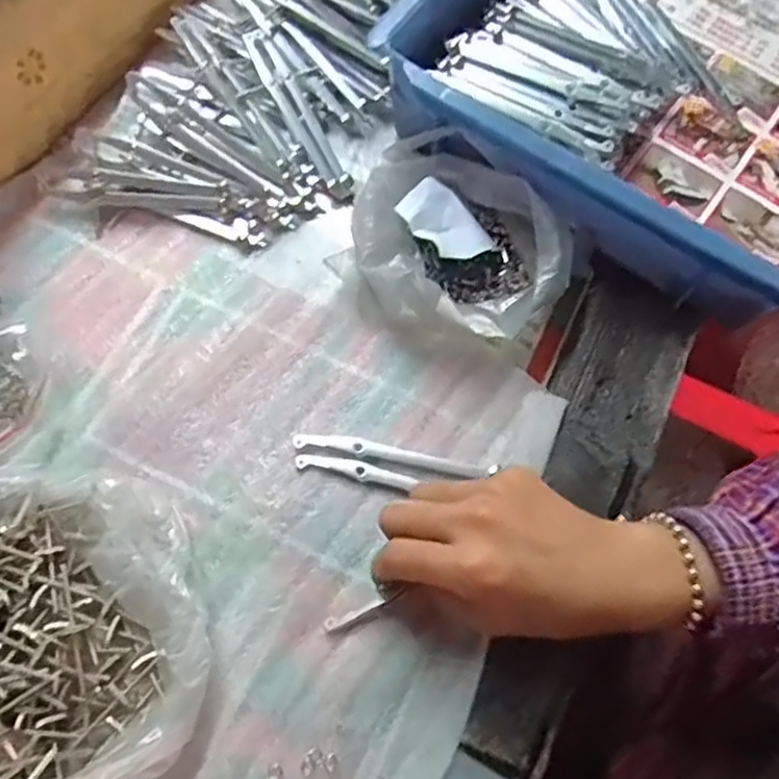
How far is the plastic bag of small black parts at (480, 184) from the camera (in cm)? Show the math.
Opposite edges: (368, 174), (554, 302)
Real size ~ 13.5 cm
Size in the image = sqrt((554 - 368)**2 + (302 - 174)**2) = 226 px
Focal length ~ 680 px
Distance = focal length * real size / size in the image = 680 * 13.5 / 226 = 40.6 cm
